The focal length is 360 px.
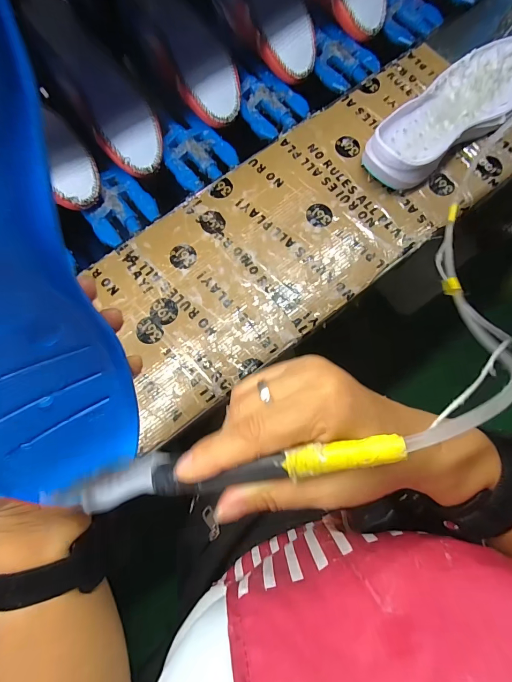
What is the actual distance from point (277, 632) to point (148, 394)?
287 millimetres

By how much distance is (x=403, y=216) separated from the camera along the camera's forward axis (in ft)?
1.519

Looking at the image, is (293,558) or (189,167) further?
(189,167)

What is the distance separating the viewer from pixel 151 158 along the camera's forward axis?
0.518m

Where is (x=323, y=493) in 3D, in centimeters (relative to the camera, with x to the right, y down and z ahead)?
(3.0, 6.9, 16.0)

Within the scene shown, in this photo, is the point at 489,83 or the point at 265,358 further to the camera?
the point at 489,83

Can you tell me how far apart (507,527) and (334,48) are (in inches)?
26.76

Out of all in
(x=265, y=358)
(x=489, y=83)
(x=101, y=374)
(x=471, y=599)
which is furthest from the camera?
(x=489, y=83)

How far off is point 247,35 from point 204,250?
37.3 cm

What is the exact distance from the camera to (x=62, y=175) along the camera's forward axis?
0.475 m

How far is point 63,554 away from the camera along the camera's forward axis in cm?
23.1

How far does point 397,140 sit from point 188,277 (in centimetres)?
32.3

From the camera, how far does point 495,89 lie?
1.578 feet

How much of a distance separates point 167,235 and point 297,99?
12.34 inches

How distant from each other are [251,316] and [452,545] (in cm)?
30.0

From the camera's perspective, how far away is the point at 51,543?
22.7 centimetres

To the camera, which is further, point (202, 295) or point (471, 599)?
point (202, 295)

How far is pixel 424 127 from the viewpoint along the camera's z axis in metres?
0.469

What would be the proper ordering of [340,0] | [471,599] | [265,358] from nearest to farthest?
[471,599], [265,358], [340,0]

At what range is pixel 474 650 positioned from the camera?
0.498 feet

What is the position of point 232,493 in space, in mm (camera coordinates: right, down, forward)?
(-11, 70, 164)

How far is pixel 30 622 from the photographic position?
0.214m

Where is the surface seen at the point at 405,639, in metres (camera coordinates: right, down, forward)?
(0.067, 0.134, 0.160)
